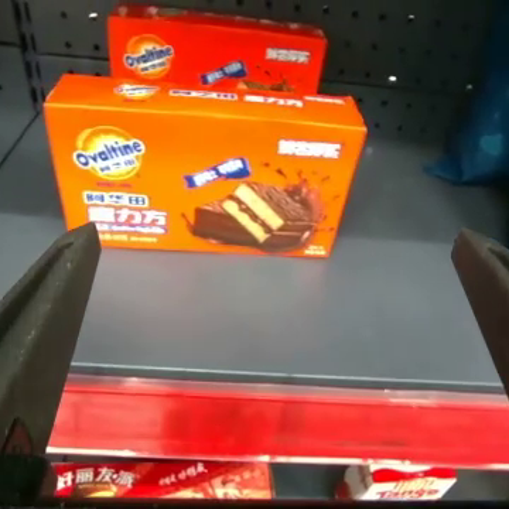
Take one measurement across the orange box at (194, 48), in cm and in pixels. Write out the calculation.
Real span: about 17.1 cm
Opposite edges: (110, 38), (322, 64)
Apparent span = sqrt((322 - 110)^2 + (64 - 38)^2) = 214 px
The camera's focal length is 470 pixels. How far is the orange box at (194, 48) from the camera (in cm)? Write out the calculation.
Distance = focal length * real span / apparent span = 470 * 17.1 / 214 = 37.6 cm
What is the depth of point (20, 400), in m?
0.079
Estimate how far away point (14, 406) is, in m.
0.077
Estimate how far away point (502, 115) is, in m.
0.377
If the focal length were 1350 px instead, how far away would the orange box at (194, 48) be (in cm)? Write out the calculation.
Distance = focal length * real span / apparent span = 1350 * 17.1 / 214 = 107.9 cm
